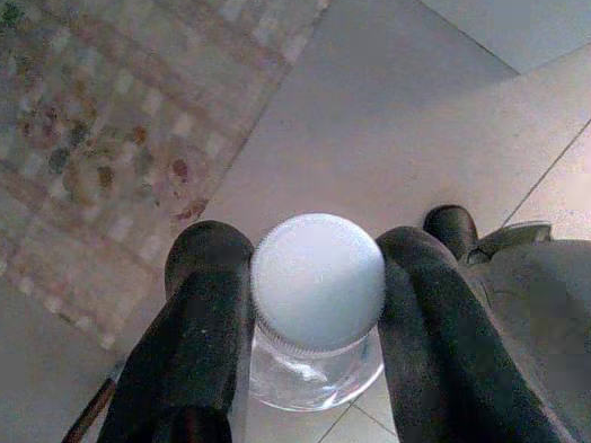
[INFO] camera-nearest of the spot at pixel (70,157) and the white cap at (318,285): The white cap at (318,285)
[INFO] camera-nearest of the spot at pixel (194,335) and the spot at pixel (291,158): The spot at pixel (194,335)
[INFO] camera-nearest of the spot at pixel (285,290) and the spot at pixel (43,7): The spot at pixel (285,290)
